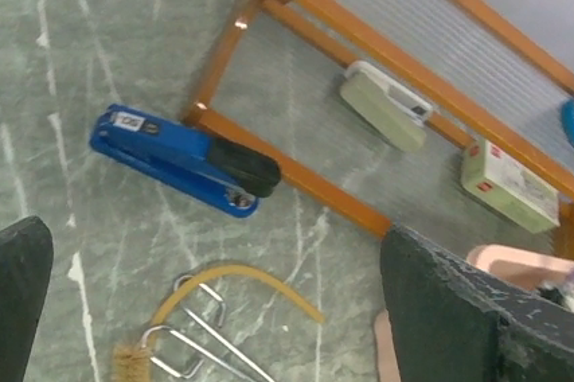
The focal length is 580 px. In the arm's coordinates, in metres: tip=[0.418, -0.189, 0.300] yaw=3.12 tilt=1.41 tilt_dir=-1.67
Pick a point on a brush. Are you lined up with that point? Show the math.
Brush: at (131, 355)
Where the gripper would land, going straight down: (18, 380)
Gap right in the image ≈ 0.073 m
Gap up in the image ≈ 0.023 m
Image right, in the arm's axes = (cos(yaw), sin(yaw)) = (cos(3.12), sin(3.12)) = (-1.000, 0.022)
Image up, in the arm's axes = (-sin(yaw), cos(yaw)) = (-0.022, -1.000)
Move = gap right * image right + gap up * image up = 0.073 * (-1.000, 0.022) + 0.023 * (-0.022, -1.000) = (-0.074, -0.021) m
Target = tip + move = (0.418, -0.189) + (-0.074, -0.021) = (0.344, -0.210) m
Distance to move = sqrt((-0.074)^2 + (-0.021)^2) = 0.077 m
Lined up (within 0.02 m)? 0.077 >= 0.02, so no
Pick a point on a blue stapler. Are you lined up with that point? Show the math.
Blue stapler: at (209, 167)
Where the gripper would land, going straight down: (18, 380)
Gap right in the image ≈ 0.106 m
Gap up in the image ≈ 0.161 m
Image right, in the arm's axes = (cos(yaw), sin(yaw)) = (cos(3.12), sin(3.12)) = (-1.000, 0.022)
Image up, in the arm's axes = (-sin(yaw), cos(yaw)) = (-0.022, -1.000)
Move = gap right * image right + gap up * image up = 0.106 * (-1.000, 0.022) + 0.161 * (-0.022, -1.000) = (-0.110, -0.159) m
Target = tip + move = (0.418, -0.189) + (-0.110, -0.159) = (0.308, -0.348) m
Distance to move = sqrt((-0.110)^2 + (-0.159)^2) = 0.193 m
Lined up (within 0.02 m)? 0.193 >= 0.02, so no
